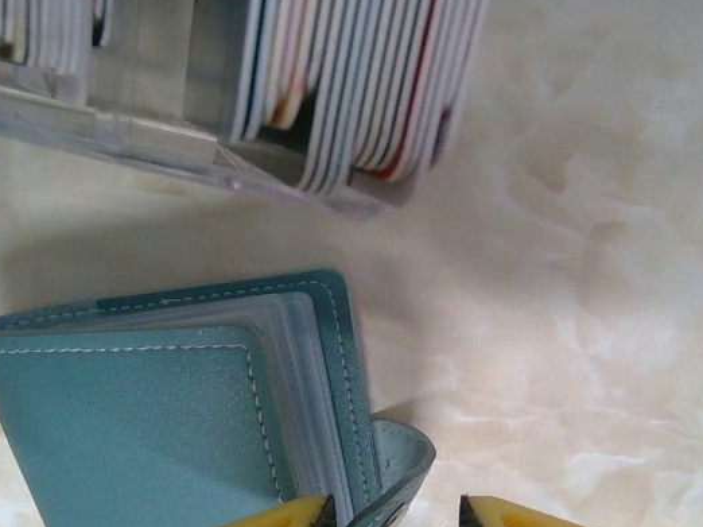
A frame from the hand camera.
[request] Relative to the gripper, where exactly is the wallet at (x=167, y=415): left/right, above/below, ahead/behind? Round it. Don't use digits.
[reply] Left: five centimetres, up: one centimetre, forward: two centimetres.
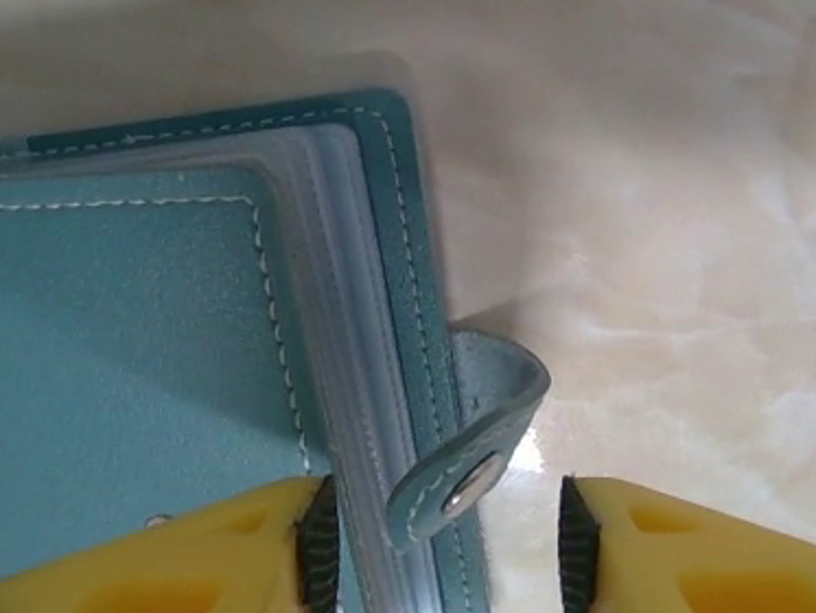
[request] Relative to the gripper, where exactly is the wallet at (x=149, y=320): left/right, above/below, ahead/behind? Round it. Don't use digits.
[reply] Left: four centimetres, up: one centimetre, forward: two centimetres.
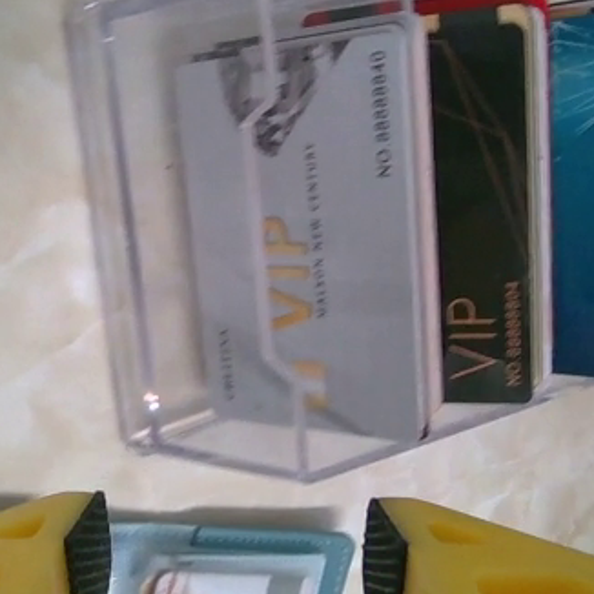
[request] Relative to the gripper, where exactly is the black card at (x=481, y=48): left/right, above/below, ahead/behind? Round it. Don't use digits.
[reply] Right: five centimetres, up: five centimetres, forward: nine centimetres.
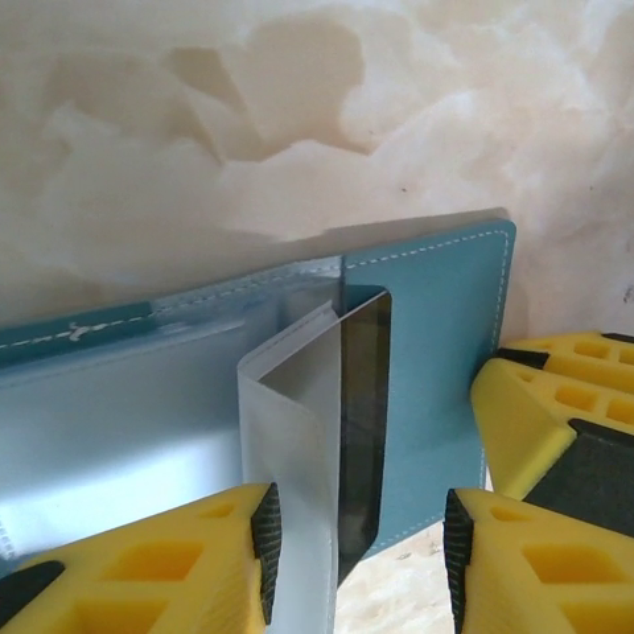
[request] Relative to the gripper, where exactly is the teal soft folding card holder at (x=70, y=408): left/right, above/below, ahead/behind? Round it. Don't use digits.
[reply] Left: six centimetres, up: one centimetre, forward: two centimetres.
